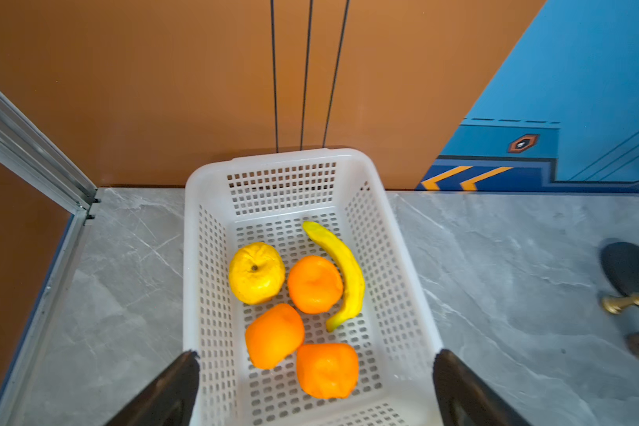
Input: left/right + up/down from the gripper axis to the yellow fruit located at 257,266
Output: left by 8.0 cm and down by 12.2 cm
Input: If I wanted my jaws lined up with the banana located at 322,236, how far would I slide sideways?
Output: right by 0.6 cm
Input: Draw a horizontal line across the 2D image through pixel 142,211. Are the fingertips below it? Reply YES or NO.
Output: YES
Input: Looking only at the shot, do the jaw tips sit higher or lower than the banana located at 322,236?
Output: lower
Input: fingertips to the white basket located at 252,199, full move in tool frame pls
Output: left by 10.4 cm, down by 7.7 cm and forward by 31.8 cm
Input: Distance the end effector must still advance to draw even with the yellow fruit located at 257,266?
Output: 21.7 cm
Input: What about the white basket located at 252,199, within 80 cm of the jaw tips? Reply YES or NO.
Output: YES
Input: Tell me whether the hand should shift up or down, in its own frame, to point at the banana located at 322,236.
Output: down
